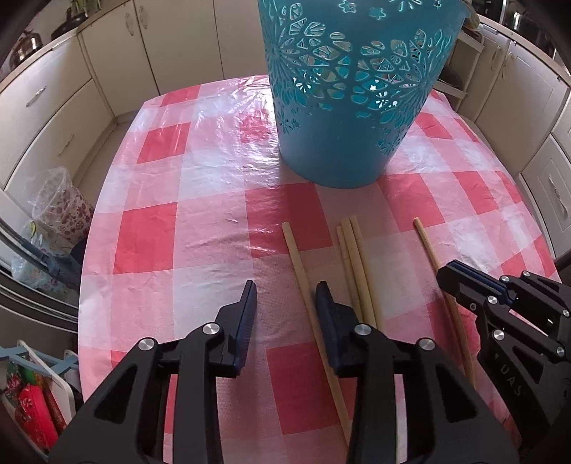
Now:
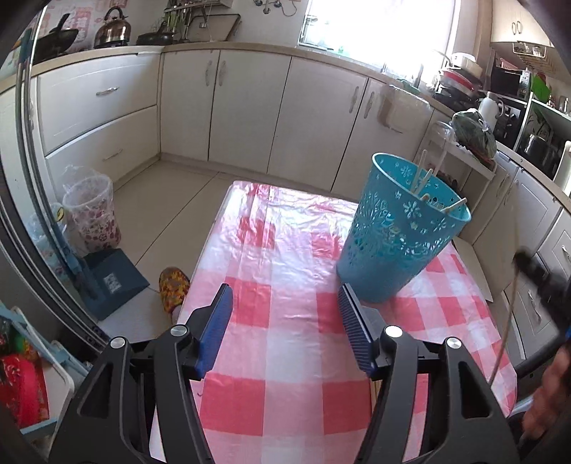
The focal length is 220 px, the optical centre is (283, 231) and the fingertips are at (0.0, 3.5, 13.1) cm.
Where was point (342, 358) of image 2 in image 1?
[296, 299]
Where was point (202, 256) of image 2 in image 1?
[100, 198]
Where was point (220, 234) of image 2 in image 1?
[120, 163]
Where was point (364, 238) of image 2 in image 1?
[281, 80]
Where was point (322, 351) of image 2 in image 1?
[260, 291]
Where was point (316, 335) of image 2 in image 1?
[247, 264]
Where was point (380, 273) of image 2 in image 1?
[337, 130]
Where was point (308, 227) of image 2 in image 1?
[236, 111]
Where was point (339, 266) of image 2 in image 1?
[281, 144]
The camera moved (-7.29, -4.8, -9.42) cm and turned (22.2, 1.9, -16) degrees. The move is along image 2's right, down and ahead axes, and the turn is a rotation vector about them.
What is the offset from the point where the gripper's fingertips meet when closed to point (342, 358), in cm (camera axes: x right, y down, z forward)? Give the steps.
Same point in image 1: (296, 299)
Lens distortion: too large to triangulate
Estimated depth ≈ 19.6 cm
Right of the camera ≈ 6.1 cm
Down from the camera ≈ 13.2 cm
Offset = (right, down, depth) − fingertips = (6.1, 13.2, 19.6) − (0.0, 3.5, 13.1) = (6.1, 9.7, 6.5) cm
Between the fingers? no
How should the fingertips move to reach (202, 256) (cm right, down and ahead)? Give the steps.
Same point in image 1: (100, 198)
Lens distortion: too large to triangulate
Estimated depth ≈ 25.0 cm
Right of the camera ≈ -9.7 cm
Down from the camera ≈ 2.9 cm
Offset = (right, down, depth) − fingertips = (-9.7, 2.9, 25.0) − (0.0, 3.5, 13.1) = (-9.7, -0.6, 11.9) cm
Between the fingers? no
